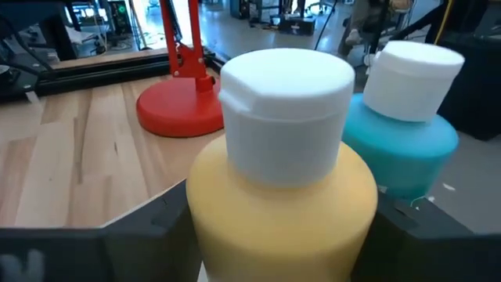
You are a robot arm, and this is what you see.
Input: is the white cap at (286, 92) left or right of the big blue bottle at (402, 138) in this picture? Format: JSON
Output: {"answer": "left"}
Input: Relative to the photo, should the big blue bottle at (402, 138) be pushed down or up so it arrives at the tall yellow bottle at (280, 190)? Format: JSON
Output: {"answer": "down"}
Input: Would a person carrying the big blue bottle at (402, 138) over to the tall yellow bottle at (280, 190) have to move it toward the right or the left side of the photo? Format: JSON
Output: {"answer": "left"}
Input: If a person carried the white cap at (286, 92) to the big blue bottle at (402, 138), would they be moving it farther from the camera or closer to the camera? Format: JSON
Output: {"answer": "farther"}
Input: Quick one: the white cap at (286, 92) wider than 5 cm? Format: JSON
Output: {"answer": false}
